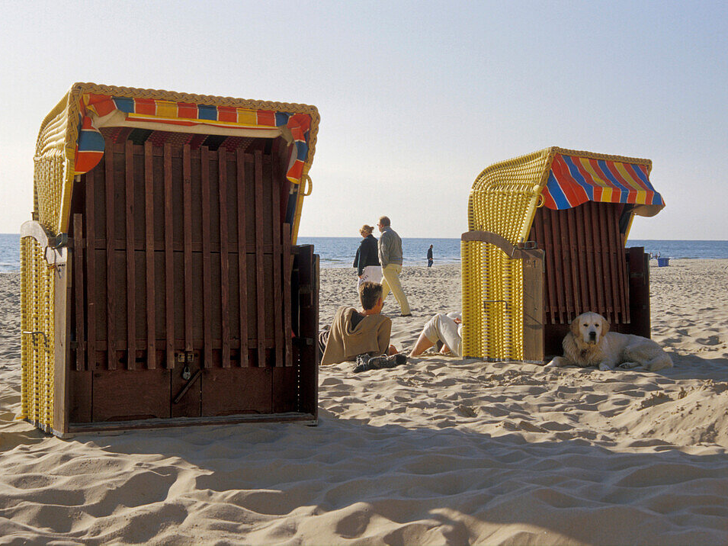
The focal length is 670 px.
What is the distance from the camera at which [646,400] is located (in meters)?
5.49

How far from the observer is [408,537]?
279 centimetres

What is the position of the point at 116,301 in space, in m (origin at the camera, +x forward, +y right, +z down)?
(4.50, -1.64, 0.19)

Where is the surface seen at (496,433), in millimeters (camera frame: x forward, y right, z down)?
(4586, 905, 1094)

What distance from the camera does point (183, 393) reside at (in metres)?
4.69

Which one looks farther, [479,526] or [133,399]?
[133,399]

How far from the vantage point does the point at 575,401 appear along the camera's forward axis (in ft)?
19.1

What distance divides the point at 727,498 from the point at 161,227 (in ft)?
12.0

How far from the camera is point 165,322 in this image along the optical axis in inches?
181

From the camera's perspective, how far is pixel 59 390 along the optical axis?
435cm

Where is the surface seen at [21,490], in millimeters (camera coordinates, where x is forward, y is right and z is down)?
(3372, -1700, 1081)

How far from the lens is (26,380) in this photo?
204 inches

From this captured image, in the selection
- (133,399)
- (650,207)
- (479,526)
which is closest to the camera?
(479,526)

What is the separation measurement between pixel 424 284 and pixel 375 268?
13.3 metres

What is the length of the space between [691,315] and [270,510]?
401 inches

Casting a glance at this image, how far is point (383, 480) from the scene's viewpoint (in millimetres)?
3491

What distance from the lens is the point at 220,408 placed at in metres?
4.82

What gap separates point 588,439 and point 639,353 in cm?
350

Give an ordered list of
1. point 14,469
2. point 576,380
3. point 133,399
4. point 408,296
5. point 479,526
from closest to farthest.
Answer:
point 479,526 → point 14,469 → point 133,399 → point 576,380 → point 408,296

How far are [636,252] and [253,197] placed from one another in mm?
5808

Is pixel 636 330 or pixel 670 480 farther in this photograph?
pixel 636 330

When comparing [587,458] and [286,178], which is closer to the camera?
[587,458]

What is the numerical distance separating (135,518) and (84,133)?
2.31 metres
